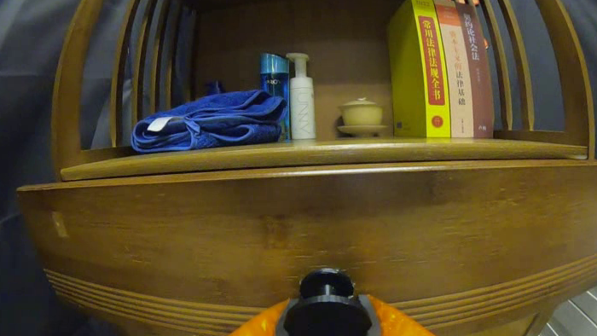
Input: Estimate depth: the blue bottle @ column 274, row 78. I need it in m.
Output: 0.505 metres
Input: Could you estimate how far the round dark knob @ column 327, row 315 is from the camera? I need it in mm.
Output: 108 millimetres
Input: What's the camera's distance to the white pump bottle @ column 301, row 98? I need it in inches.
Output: 21.0 inches
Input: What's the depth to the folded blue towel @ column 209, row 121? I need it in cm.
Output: 31.6 centimetres
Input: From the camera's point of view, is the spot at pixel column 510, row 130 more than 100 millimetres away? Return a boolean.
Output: True
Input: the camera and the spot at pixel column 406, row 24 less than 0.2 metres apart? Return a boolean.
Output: False
